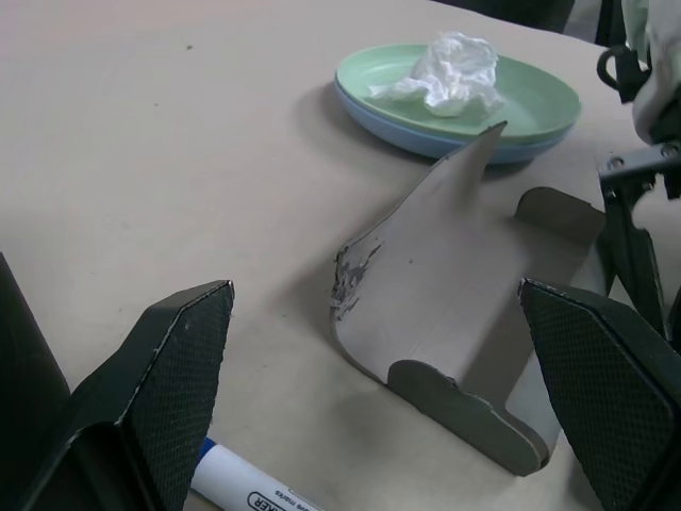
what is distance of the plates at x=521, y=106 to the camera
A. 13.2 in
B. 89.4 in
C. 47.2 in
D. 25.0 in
A
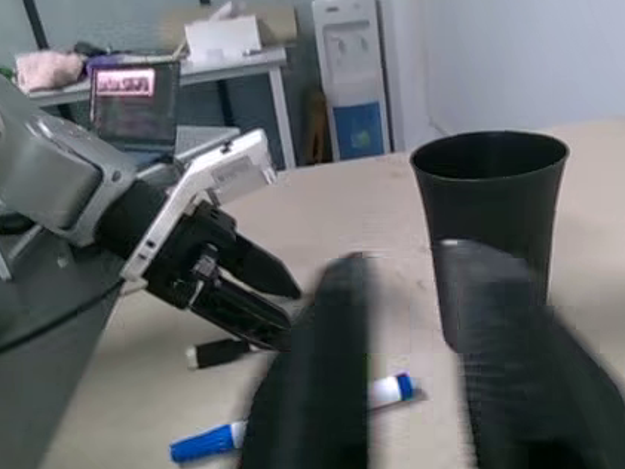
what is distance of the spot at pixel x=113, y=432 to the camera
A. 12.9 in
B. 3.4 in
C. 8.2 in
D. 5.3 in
A
